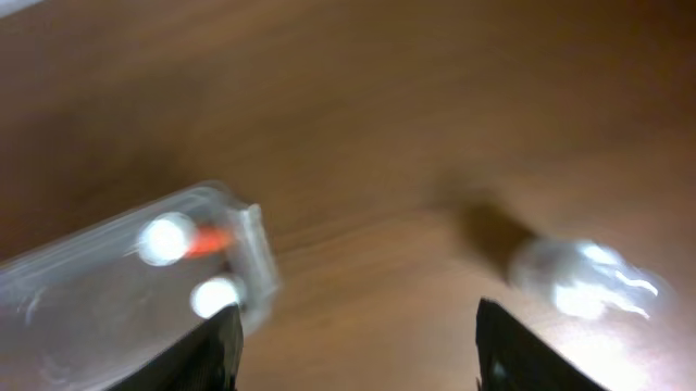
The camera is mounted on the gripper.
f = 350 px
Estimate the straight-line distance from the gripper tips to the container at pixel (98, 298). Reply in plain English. The distance separating the container at pixel (98, 298) from the fingertips is 430 mm.
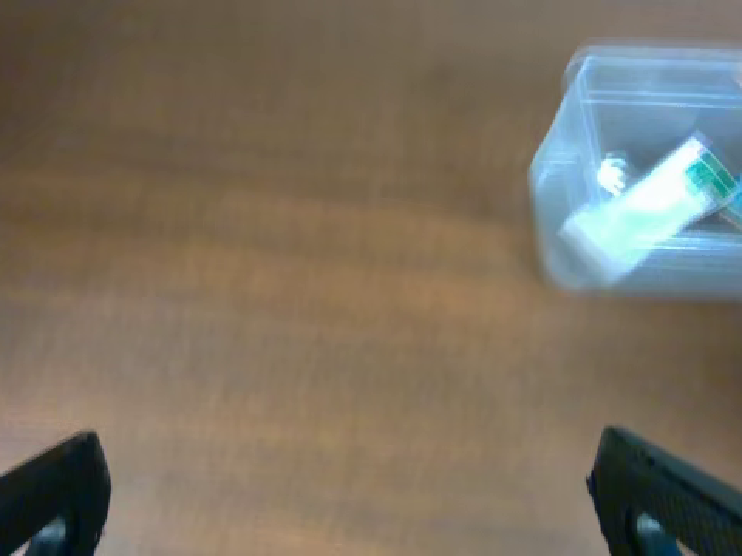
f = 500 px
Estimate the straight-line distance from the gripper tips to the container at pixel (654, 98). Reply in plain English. The distance separating the container at pixel (654, 98) from the fingertips is 365 mm.
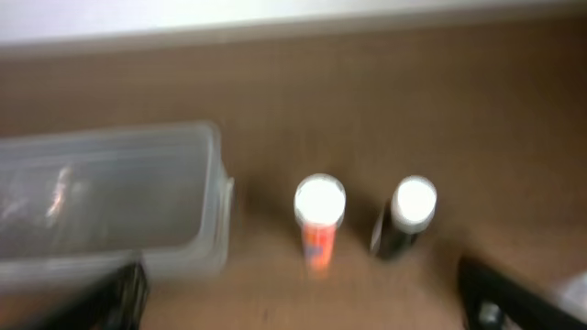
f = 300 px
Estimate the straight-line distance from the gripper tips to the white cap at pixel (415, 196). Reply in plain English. The distance separating the white cap at pixel (415, 196) from the fingertips is 162 mm.
